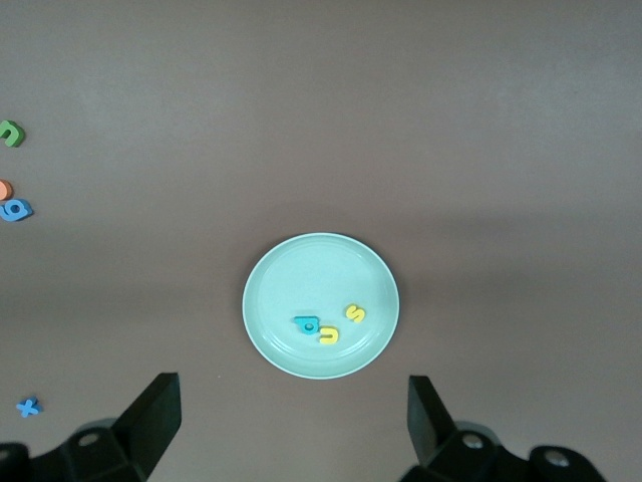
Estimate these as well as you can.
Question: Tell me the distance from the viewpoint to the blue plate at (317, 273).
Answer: About 0.502 metres

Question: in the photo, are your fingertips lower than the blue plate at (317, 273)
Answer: Yes

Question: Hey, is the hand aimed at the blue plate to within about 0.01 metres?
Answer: No

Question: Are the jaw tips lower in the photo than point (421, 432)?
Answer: No

